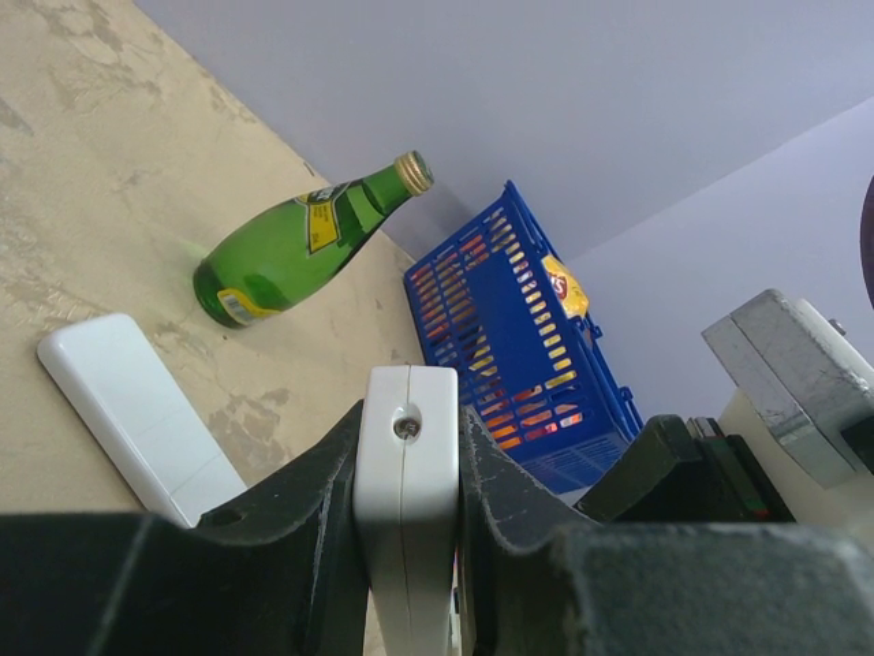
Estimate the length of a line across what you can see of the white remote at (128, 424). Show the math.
Real size ~ 5.1 cm
Edge pixels: (101, 444), (180, 389)
Size in the image = sqrt((180 - 101)**2 + (444 - 389)**2) = 96 px
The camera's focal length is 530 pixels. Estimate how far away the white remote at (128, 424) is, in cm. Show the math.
Distance = focal length * real size / size in the image = 530 * 5.1 / 96 = 28.2 cm
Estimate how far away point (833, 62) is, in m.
0.78
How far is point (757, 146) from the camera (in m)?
0.89
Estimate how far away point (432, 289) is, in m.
0.76
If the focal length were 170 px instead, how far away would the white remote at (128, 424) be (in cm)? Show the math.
Distance = focal length * real size / size in the image = 170 * 5.1 / 96 = 9.0 cm
